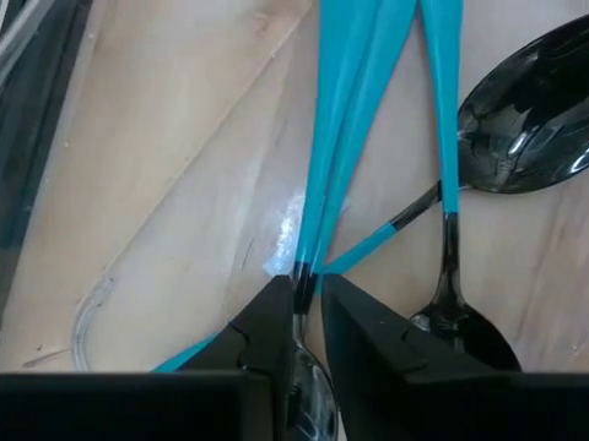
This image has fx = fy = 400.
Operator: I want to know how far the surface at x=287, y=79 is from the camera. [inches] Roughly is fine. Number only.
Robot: 6
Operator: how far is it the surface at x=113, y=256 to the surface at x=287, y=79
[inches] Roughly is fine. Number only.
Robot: 4
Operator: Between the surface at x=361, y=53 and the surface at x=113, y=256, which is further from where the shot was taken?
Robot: surface at x=113, y=256
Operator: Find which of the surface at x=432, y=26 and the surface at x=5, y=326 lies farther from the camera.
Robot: surface at x=5, y=326
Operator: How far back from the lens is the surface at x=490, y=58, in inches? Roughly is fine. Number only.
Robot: 6
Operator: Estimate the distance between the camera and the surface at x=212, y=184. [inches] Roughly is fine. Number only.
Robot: 6
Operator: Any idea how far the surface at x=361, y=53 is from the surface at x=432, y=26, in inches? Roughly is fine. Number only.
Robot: 1
